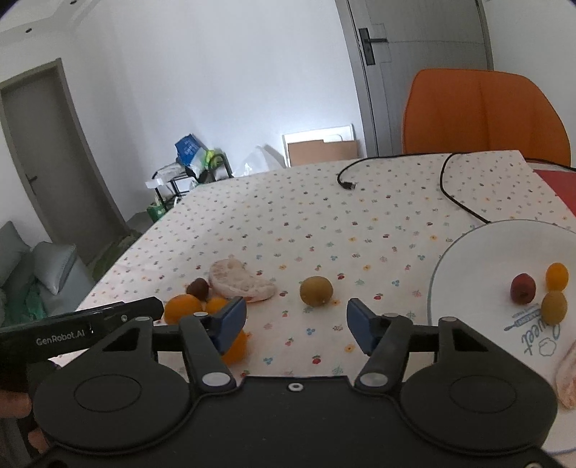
### Which of the red fruit at pixel (523, 288) and the spot at (323, 136) is at the front, depth-wise?
The red fruit at pixel (523, 288).

### Distance, the red fruit at pixel (523, 288) to the white plate at pixel (479, 252)? Roughly is fine.
Roughly 0.05 m.

### Verify: the spot at (165, 56) has smaller depth from the camera than the white plate at pixel (479, 252). Write 1 for yes and 0 for no.
0

### How far away from the viewer does the green-yellow fruit at pixel (316, 291) sit? Roughly is fine.
Roughly 0.22 m.

### Please report how much more distance separates the camera from the spot at (184, 227) than from the spot at (249, 304). Roughly is fine.
Roughly 0.18 m.

### From this vantage point, how far off is the spot at (152, 337)? Roughly is fine.
Roughly 0.07 m.

### For this image, determine the depth of the spot at (199, 102). Roughly is fine.
Roughly 1.66 m.

### Tell me the distance between the spot at (199, 102) and the green-yellow fruit at pixel (316, 291). Roughly is fine.
Roughly 1.90 m.

